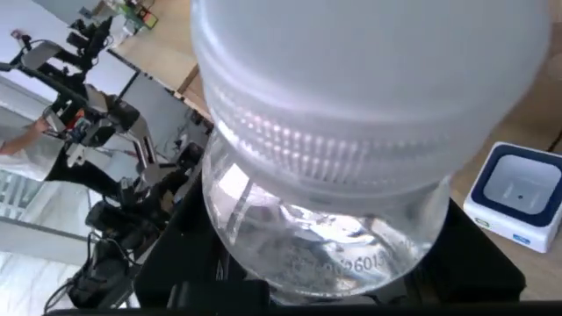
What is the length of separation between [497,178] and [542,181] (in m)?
0.046

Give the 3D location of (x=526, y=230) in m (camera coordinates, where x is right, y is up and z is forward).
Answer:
(0.305, -0.091, 0.350)

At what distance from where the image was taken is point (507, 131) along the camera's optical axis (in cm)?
47.5

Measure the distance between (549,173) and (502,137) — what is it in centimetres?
13.0

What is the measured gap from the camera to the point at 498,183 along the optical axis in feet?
1.280

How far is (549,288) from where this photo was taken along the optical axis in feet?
1.160

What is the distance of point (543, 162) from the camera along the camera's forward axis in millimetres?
392

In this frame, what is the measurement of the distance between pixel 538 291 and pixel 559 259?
0.049 m

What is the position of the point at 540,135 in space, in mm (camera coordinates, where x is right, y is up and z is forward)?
(408, 34, 445)

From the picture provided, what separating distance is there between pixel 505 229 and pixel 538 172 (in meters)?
0.085

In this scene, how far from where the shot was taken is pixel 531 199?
35.8 cm

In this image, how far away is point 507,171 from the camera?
39.0 cm

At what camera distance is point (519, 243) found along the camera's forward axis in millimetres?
364

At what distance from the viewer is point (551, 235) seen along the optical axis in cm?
33.8

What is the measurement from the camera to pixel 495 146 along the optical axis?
0.430 metres

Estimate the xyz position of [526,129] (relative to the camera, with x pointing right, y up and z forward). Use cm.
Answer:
(40.0, 4.5, 46.0)

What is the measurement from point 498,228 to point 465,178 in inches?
4.07
